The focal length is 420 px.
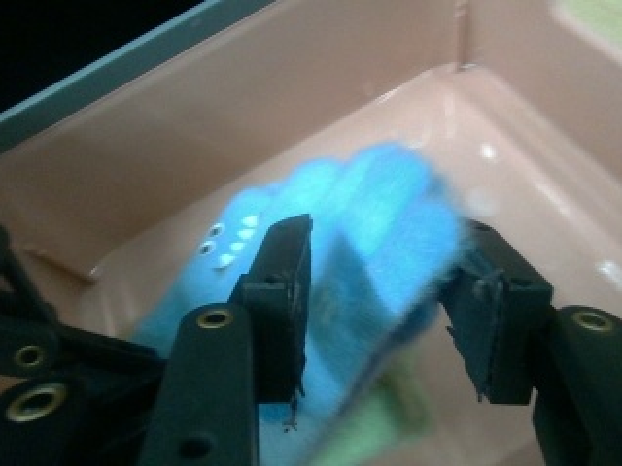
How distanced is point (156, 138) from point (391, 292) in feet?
0.477

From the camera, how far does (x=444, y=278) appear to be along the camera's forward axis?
88 mm

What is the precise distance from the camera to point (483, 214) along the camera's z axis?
0.187m

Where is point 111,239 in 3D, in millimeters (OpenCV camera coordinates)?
(-103, 4, 225)

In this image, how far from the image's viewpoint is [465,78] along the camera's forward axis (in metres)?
0.220

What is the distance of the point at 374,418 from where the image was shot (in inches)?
5.14

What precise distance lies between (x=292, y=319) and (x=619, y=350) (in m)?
0.051

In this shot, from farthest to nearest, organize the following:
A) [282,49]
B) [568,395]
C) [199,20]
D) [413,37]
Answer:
1. [413,37]
2. [282,49]
3. [199,20]
4. [568,395]

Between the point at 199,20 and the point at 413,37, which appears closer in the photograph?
the point at 199,20

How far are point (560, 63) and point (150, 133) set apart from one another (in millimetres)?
179

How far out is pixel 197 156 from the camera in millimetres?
209

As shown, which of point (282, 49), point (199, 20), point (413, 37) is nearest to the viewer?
point (199, 20)

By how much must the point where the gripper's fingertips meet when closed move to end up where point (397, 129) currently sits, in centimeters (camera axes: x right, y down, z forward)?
(3.0, -6.1, 10.6)

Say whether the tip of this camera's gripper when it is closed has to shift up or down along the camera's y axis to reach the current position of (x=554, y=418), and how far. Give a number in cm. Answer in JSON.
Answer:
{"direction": "down", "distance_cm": 2.2}

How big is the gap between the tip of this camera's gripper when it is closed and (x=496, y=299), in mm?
44

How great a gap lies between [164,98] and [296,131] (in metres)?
0.069

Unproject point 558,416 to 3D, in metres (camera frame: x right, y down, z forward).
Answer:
(0.037, 0.028, 0.061)

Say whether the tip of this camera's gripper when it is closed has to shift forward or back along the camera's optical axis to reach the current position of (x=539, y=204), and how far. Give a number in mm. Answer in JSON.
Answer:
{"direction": "forward", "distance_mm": 69}

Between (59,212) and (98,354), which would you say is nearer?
(98,354)

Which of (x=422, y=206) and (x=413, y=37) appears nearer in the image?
(x=422, y=206)

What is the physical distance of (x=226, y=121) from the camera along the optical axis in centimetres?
20.1

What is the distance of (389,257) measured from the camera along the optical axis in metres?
0.095

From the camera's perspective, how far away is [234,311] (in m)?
0.072

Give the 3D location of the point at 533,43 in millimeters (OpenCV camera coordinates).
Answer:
(98, -84, 180)

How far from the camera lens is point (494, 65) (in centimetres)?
21.0

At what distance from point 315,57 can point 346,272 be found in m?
0.133

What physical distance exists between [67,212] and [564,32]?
0.229 meters
